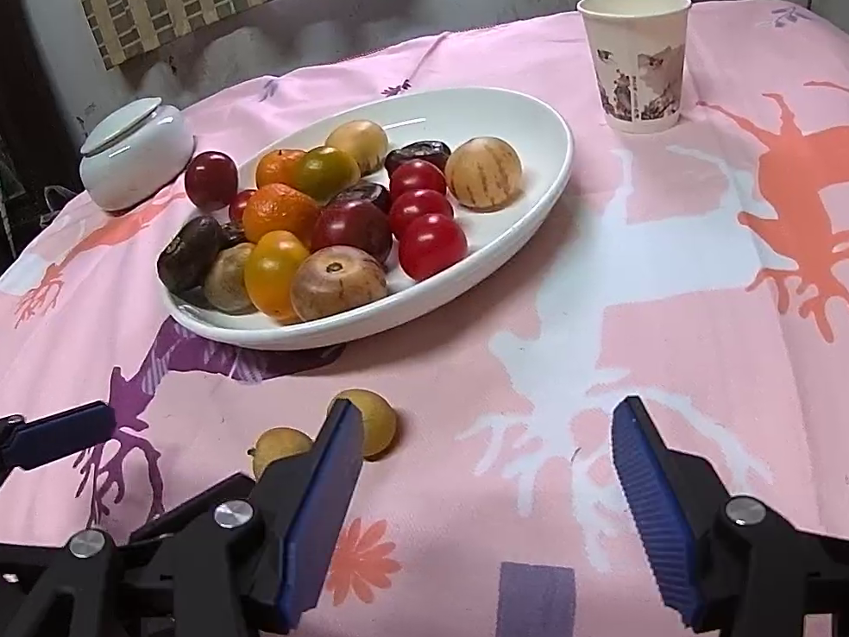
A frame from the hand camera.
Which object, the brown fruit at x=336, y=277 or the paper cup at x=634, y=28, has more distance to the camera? Of the pair the brown fruit at x=336, y=277 and the paper cup at x=634, y=28, the one farther out is the paper cup.
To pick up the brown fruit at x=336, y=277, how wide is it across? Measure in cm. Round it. The estimated width of the brown fruit at x=336, y=277 is 4 cm.
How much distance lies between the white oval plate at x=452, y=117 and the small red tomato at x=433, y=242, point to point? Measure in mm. The actual distance between the white oval plate at x=452, y=117 and the small red tomato at x=433, y=242 is close to 166 mm.
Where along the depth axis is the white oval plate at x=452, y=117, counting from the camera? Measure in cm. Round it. The distance from the camera to the white oval plate at x=452, y=117 is 37 cm.
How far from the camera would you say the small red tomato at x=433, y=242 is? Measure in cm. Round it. The depth of the small red tomato at x=433, y=242 is 24 cm.
